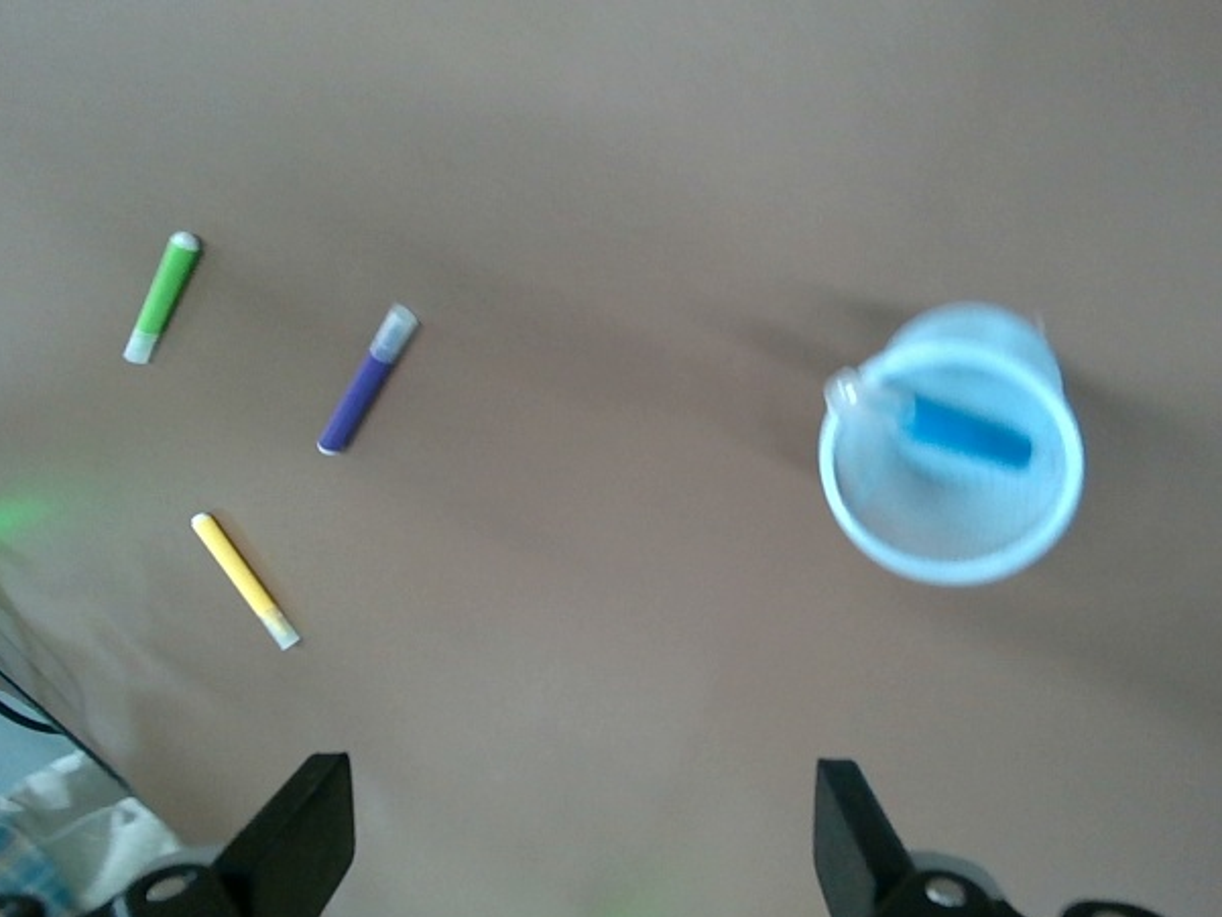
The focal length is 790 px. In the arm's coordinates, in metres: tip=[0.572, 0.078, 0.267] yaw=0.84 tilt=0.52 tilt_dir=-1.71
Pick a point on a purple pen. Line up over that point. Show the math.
Purple pen: at (397, 330)
Going straight down, the gripper lands at: (848, 420)
Error right in the picture: about -0.273 m
Error up in the picture: about 0.025 m
Picture right, in the arm's axes = (cos(yaw), sin(yaw)) = (cos(0.84), sin(0.84)) = (0.667, 0.745)
Picture up, in the arm's axes = (-sin(yaw), cos(yaw)) = (-0.745, 0.667)
Move = error right * picture right + error up * picture up = -0.273 * (0.667, 0.745) + 0.025 * (-0.745, 0.667) = (-0.201, -0.187) m
New position = tip + move = (0.572, 0.078) + (-0.201, -0.187) = (0.371, -0.109) m
Distance to move = sqrt((-0.201)^2 + (-0.187)^2) = 0.275 m
Already lined up (within 0.02 m)? 0.275 >= 0.02, so no
